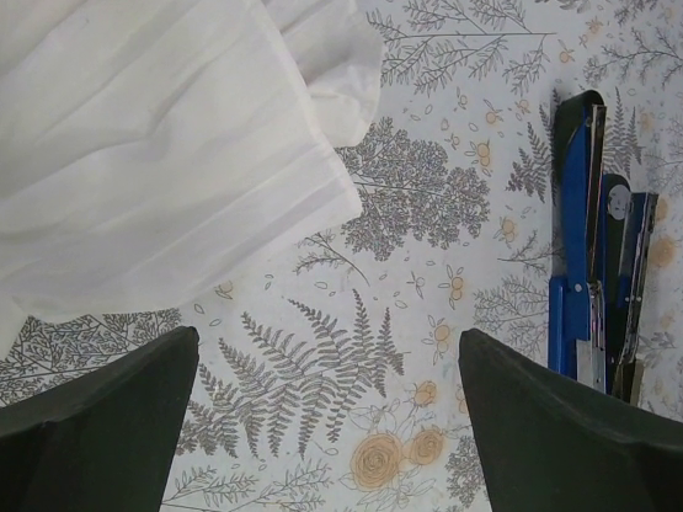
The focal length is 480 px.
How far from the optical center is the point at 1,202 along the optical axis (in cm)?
19.5

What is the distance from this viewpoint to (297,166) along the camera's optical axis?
257mm

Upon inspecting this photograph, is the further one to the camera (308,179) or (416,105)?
(416,105)

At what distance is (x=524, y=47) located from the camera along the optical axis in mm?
353

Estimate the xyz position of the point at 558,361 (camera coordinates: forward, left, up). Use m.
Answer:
(0.377, -0.172, -0.084)

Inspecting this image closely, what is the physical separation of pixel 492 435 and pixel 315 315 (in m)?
0.186

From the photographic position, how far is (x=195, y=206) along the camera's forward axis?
235 mm

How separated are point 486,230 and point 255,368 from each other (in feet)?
0.622

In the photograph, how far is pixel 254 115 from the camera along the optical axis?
23.4cm

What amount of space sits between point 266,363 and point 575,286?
9.45 inches

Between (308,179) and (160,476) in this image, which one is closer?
(160,476)

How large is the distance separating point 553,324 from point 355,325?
0.574 feet

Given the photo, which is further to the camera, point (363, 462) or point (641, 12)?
point (641, 12)

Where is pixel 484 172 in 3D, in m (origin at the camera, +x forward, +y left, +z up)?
(0.344, -0.102, 0.059)

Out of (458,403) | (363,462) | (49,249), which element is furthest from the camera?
(458,403)

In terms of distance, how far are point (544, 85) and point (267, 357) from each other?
0.284 metres

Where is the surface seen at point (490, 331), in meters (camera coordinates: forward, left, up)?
(0.355, -0.111, -0.057)

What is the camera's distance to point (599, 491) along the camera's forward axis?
69 millimetres

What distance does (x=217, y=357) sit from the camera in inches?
10.60

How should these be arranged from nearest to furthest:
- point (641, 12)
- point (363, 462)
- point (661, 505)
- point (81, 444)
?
point (661, 505)
point (81, 444)
point (363, 462)
point (641, 12)

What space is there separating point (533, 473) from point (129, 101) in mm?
213

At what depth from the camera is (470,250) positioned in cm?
34.2

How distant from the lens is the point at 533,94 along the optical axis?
0.359 meters
